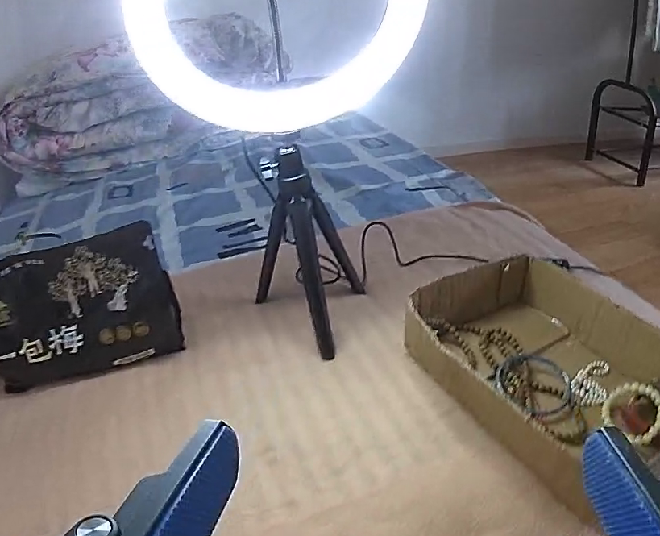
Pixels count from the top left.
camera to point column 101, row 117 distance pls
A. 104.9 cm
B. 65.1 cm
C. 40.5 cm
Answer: A
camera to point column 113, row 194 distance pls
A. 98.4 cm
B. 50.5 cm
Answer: A
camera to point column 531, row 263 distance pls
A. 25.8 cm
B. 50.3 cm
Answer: B
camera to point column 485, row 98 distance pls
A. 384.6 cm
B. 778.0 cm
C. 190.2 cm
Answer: C
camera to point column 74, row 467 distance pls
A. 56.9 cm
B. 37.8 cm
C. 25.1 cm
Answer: B
